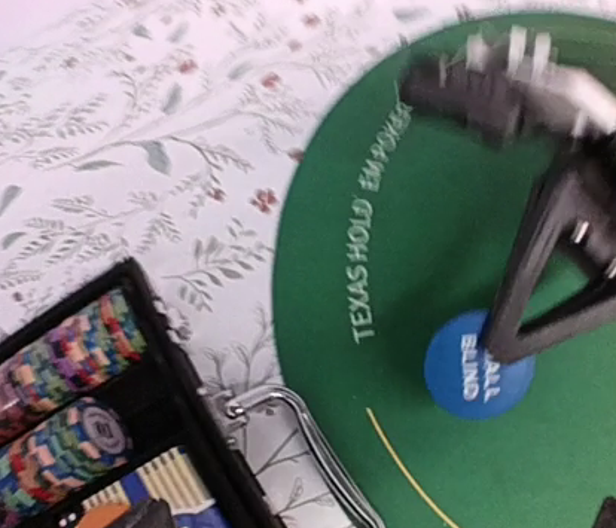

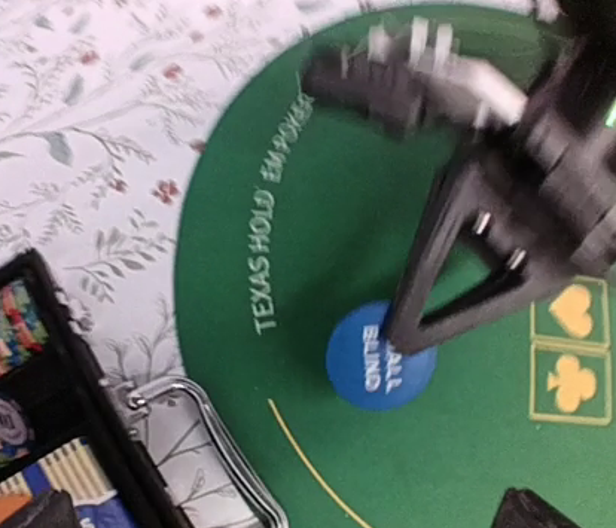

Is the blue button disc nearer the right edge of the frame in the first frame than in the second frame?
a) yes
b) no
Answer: a
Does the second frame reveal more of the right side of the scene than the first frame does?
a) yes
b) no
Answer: a
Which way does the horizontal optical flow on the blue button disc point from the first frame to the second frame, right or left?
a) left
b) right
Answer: a
